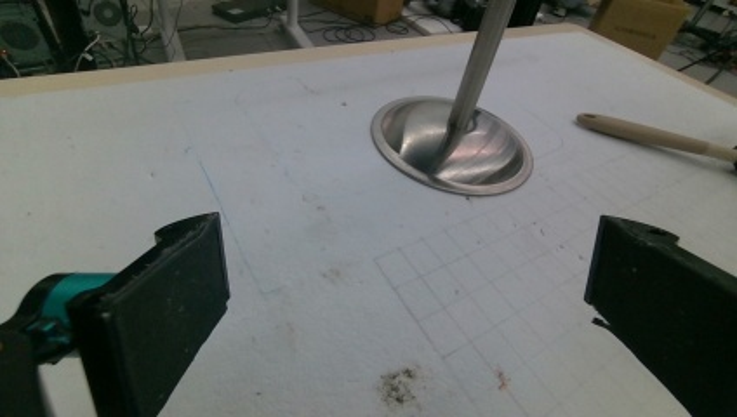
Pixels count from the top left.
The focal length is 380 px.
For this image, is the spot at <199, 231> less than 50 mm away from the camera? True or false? False.
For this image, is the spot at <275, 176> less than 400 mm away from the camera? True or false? True.
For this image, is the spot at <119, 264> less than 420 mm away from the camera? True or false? True.
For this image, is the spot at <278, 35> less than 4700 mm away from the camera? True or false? True.
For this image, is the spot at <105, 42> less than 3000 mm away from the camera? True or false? True.
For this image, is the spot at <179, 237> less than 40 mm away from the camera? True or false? False.
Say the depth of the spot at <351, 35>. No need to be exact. 2123 mm.
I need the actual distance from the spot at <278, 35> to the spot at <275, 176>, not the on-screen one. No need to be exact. 1974 mm.
